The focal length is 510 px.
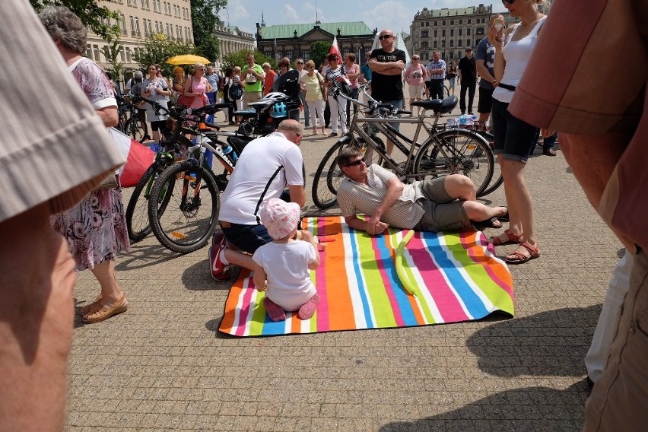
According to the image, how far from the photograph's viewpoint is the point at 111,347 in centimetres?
323

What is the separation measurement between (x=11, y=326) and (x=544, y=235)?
482cm

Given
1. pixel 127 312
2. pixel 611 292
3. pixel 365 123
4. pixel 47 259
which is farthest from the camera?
pixel 365 123

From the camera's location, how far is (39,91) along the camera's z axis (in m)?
0.60

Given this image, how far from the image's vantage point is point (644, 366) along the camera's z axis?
3.32 ft

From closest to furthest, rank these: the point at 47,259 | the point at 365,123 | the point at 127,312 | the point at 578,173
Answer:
1. the point at 47,259
2. the point at 578,173
3. the point at 127,312
4. the point at 365,123

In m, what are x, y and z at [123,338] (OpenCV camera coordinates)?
(-1.31, 0.80, 3.33)

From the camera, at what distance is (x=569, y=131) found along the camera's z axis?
1.12 metres

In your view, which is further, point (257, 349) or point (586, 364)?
point (257, 349)

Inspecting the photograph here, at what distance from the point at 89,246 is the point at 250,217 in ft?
3.90

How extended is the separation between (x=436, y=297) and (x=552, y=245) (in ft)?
4.94

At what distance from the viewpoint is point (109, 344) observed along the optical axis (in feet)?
10.7

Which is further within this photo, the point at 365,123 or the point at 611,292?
the point at 365,123

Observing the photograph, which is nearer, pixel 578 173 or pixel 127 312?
pixel 578 173

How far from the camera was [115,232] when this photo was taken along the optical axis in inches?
141

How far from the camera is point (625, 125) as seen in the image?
3.57ft

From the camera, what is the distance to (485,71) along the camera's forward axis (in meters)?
8.40

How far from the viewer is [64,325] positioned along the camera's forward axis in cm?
70

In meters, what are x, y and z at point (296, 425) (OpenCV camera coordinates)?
(-0.13, 0.99, 2.41)

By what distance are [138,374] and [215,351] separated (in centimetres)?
45

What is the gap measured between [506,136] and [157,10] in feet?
274

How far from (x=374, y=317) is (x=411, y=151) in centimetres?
312

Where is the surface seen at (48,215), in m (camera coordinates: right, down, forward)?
(-0.35, 0.00, 0.66)
